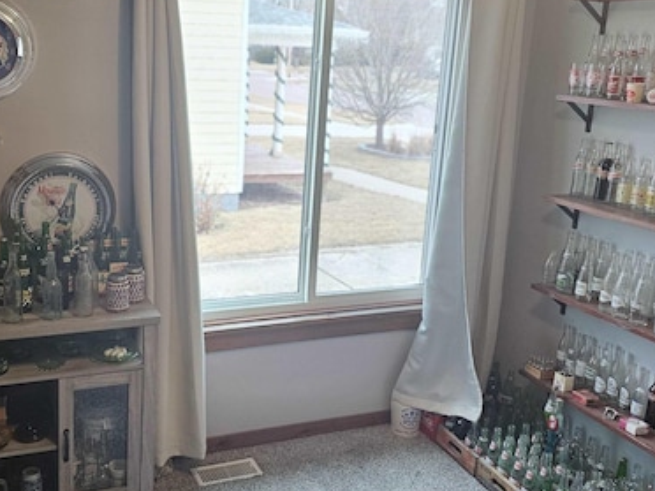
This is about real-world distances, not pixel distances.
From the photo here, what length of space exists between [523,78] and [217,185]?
1438 mm

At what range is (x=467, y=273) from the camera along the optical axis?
3511 mm

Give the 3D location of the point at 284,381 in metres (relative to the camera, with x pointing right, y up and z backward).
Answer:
(-0.19, -0.59, -3.38)

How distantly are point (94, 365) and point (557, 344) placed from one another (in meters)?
1.99

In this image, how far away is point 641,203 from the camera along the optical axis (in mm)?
2973

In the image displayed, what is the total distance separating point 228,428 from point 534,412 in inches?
52.8

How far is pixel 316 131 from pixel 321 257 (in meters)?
0.57

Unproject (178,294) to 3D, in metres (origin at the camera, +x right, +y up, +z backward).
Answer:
(-0.57, -0.19, -2.93)

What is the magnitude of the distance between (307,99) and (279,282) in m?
0.80

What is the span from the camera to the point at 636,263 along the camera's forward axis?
3.07m

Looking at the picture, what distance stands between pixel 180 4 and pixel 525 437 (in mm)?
2195

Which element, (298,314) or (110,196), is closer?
(110,196)

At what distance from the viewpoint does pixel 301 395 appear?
11.3 feet

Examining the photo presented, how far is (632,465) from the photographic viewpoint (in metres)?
3.14

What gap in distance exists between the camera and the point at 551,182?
344 centimetres

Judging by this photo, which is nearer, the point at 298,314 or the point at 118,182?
the point at 118,182

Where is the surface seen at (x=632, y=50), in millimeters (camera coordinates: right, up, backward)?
(1134, 733, -3020)

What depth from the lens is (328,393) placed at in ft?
11.5

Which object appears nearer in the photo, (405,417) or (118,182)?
(118,182)

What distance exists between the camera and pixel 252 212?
3283 millimetres

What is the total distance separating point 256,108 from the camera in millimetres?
3170
